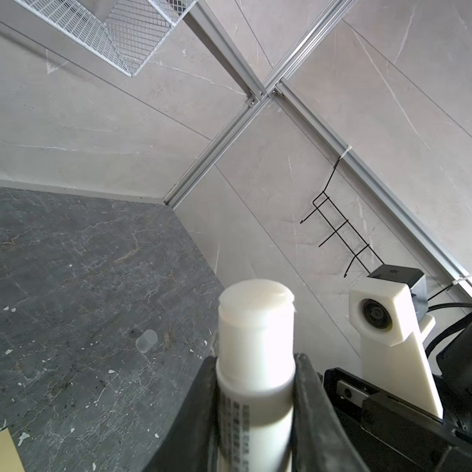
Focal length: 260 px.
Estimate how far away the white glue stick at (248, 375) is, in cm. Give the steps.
Physical size ≈ 2.2 cm
Edge pixels: (216, 375), (294, 375)
Size in the image = 294 - 216 = 78 px
Depth = focal length * physical size / size in the image = 260 * 2.2 / 78 = 7.3 cm
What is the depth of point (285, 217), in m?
0.750
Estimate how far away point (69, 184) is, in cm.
56.2
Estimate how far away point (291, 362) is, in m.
0.077
